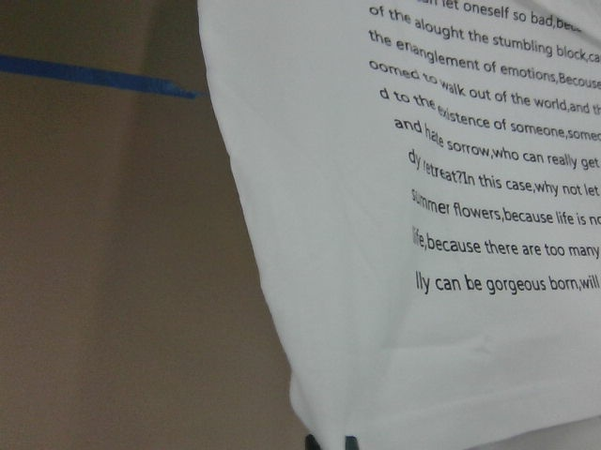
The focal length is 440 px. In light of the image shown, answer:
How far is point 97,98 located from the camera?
26.6 centimetres

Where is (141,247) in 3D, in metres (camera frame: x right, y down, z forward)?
(-0.096, 0.012, 0.264)

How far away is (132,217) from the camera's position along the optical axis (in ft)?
0.871

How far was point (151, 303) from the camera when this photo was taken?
10.26 inches

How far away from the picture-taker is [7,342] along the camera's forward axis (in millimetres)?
243

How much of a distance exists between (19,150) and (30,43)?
6.9cm

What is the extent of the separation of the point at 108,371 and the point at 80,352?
0.064 feet

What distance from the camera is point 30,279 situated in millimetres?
249

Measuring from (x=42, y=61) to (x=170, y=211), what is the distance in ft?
0.398

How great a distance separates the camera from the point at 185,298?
0.869 ft

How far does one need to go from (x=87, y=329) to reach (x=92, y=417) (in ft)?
0.166

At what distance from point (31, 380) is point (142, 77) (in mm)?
193

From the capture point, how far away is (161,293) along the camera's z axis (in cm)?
26.2

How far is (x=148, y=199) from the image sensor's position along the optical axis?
26.8 cm

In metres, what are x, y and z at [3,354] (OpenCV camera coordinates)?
(-0.166, 0.071, 0.242)

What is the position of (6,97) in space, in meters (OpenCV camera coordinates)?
(-0.175, -0.078, 0.257)

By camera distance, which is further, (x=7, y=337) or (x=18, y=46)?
(x=18, y=46)

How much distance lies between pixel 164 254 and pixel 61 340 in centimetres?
7.4

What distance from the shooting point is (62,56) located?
0.270 metres

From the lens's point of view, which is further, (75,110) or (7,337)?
(75,110)
